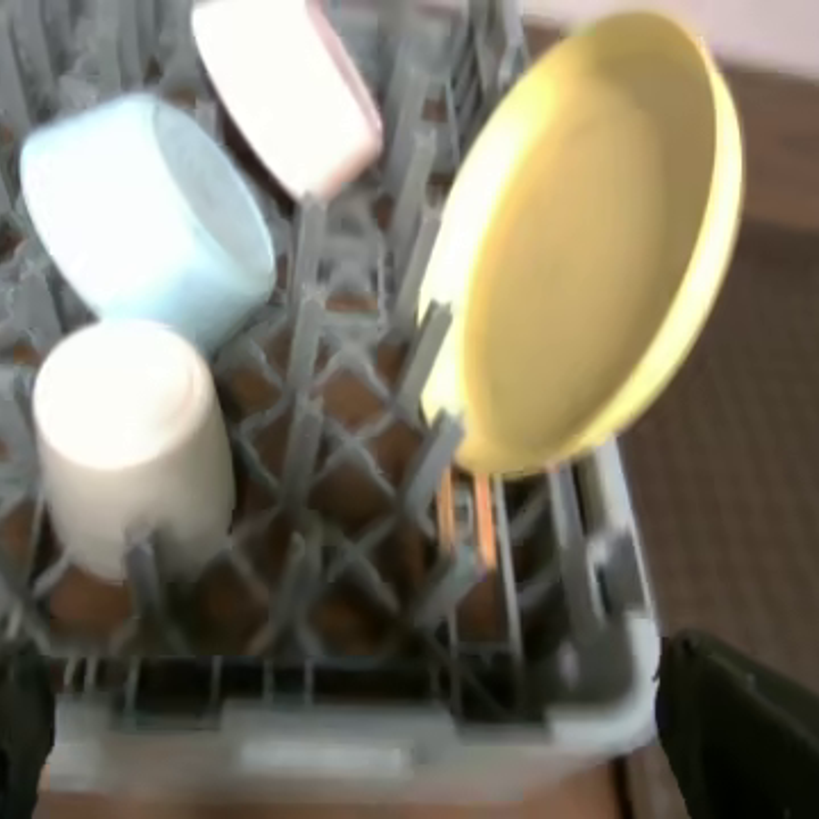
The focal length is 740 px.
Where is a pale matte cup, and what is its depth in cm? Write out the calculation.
Location: (151, 228)
Edge pixels: (80, 114), (224, 340)
Apparent span = sqrt((224 - 80)**2 + (340 - 114)**2) = 268 px
Real span ~ 10.5 cm
Distance = focal length * real span / apparent span = 740 * 10.5 / 268 = 29.0 cm
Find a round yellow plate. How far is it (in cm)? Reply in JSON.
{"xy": [592, 214], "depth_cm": 30.7}
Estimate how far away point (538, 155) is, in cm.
34.8
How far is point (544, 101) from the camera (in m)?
0.337
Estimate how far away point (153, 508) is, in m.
0.251
